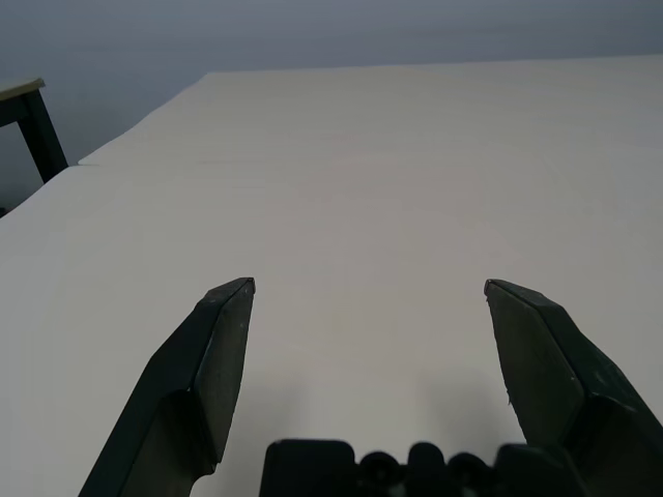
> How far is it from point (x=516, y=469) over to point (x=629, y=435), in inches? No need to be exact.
about 1 inch
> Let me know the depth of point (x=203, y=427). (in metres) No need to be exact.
about 0.08 metres
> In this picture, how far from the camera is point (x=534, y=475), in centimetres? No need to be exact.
about 6 centimetres
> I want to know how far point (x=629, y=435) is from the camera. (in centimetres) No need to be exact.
about 7 centimetres
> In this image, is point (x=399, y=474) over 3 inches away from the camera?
no
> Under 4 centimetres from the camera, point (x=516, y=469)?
no
